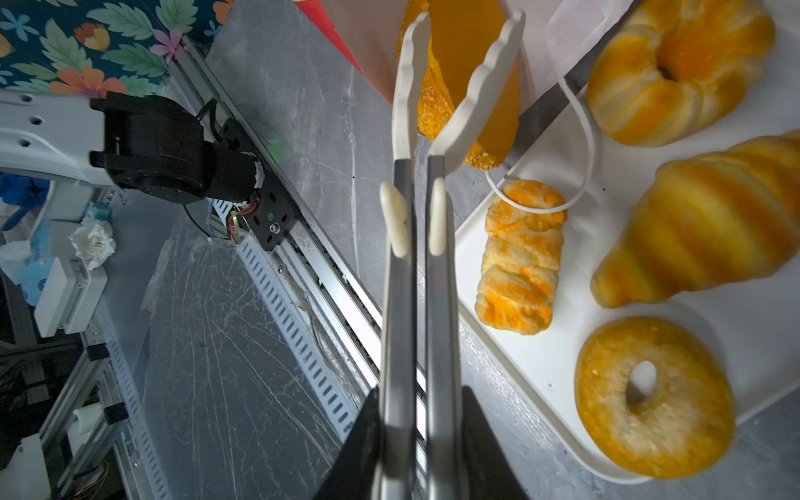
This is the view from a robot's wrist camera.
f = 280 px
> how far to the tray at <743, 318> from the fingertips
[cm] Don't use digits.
twenty-four centimetres
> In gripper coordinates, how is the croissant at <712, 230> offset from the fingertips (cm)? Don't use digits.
eighteen centimetres right / two centimetres up / nine centimetres forward
